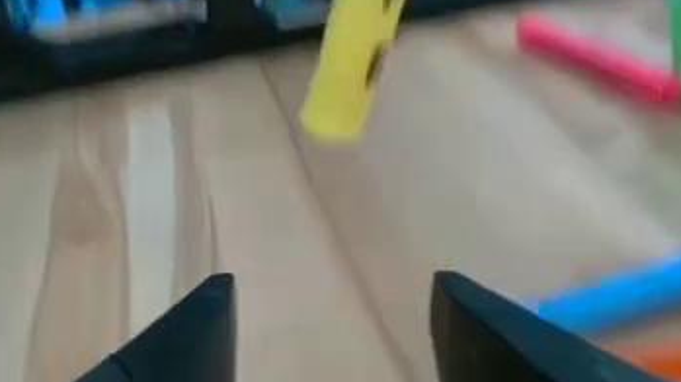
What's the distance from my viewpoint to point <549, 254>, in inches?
11.1
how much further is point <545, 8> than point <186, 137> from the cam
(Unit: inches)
4.8
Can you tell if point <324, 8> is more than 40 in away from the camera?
no
